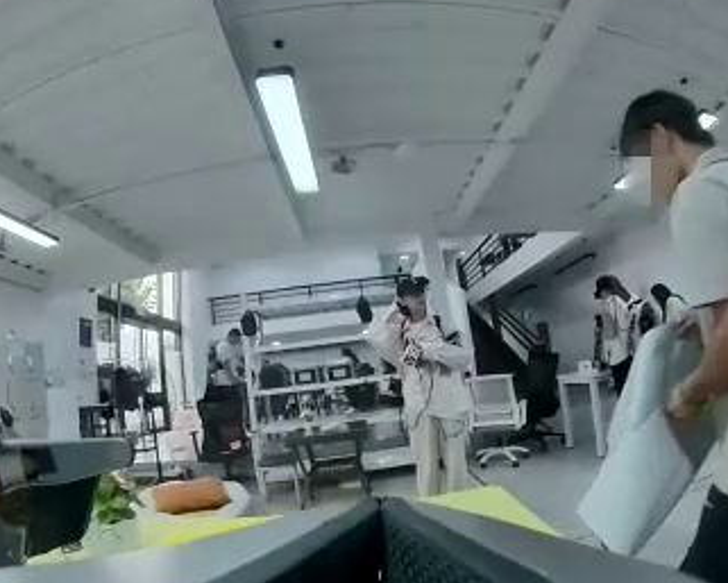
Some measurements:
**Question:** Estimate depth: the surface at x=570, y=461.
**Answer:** ~2574 mm

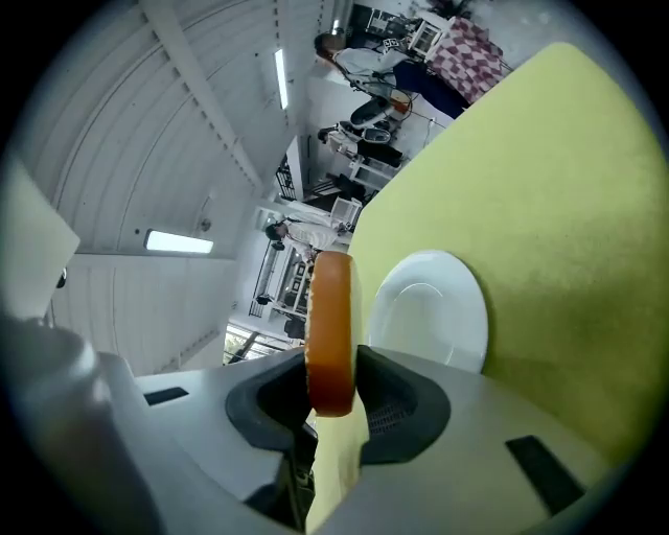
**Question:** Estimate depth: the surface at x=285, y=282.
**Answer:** ~3385 mm

